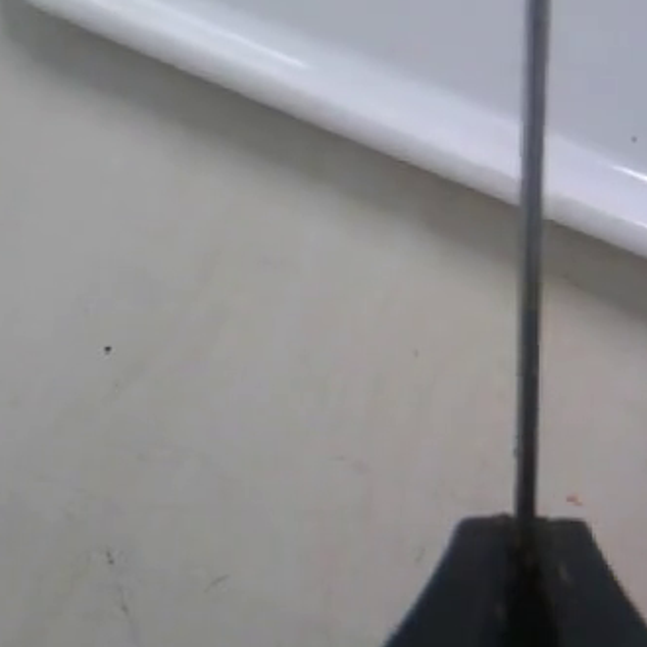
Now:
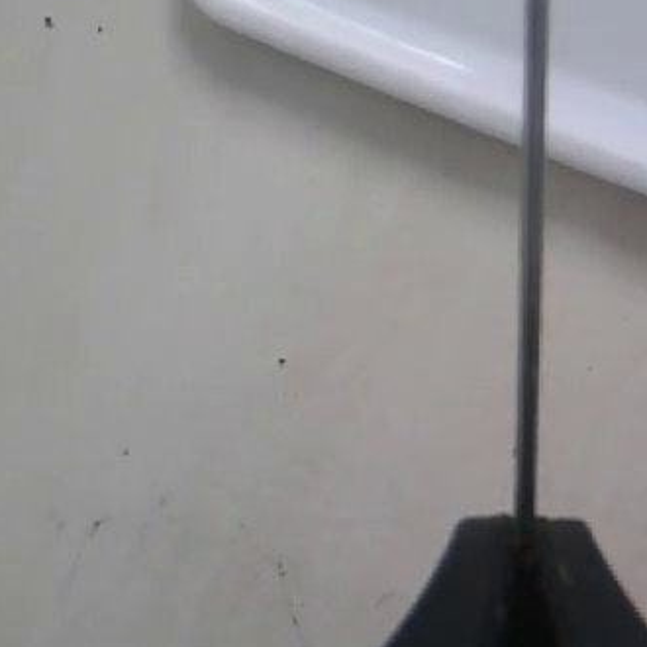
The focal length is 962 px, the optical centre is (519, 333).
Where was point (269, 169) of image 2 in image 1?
[93, 156]
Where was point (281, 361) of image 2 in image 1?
[107, 349]
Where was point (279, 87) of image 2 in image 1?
[103, 73]
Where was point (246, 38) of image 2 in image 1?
[67, 22]
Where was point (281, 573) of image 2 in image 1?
[110, 564]
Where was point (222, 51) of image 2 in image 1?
[42, 35]
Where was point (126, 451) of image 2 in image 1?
out of view
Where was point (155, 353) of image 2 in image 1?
out of view
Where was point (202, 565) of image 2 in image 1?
[27, 560]
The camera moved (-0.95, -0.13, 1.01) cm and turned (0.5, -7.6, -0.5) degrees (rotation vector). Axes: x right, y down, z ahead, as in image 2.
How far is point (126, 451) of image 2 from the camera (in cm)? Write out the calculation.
Match in image 1: out of view, so can't triangulate
Depth by eye ≈ 26.1 cm
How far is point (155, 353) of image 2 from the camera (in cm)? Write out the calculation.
Match in image 1: out of view, so can't triangulate
Depth by eye ≈ 26.0 cm
